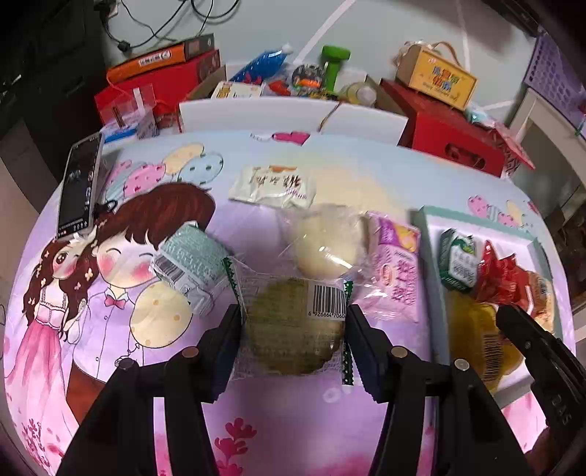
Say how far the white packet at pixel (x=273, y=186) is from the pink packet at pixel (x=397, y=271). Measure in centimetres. 14.4 cm
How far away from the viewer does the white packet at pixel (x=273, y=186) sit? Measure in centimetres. 22.3 cm
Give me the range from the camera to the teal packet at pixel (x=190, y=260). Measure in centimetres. 16.7 cm
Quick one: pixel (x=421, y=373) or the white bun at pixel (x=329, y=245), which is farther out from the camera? the white bun at pixel (x=329, y=245)
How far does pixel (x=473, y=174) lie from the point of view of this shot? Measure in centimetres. 32.4 cm
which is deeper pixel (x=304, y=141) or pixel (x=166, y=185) pixel (x=304, y=141)
